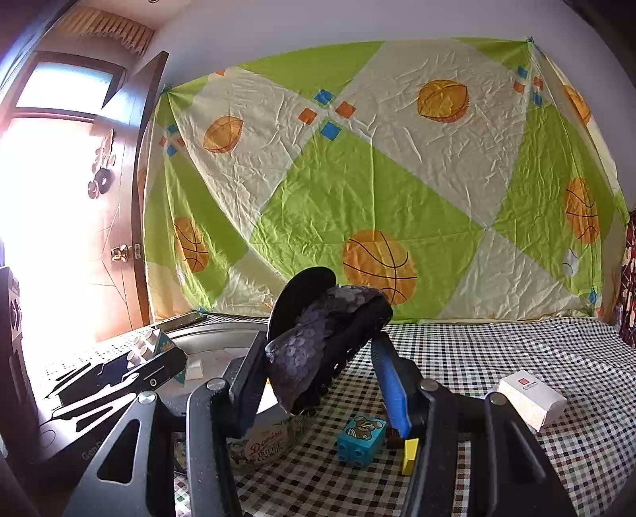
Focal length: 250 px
the depth at pixel (222, 420)? A rough figure will do.
63 mm.
the depth at pixel (254, 441)? A rough figure will do.
162 mm.
the depth at pixel (333, 433)? A rough figure will do.
216 mm.
the depth at pixel (369, 109)? A rough figure will do.
446 mm.
the depth at pixel (345, 435)? A rough figure will do.
178 mm.
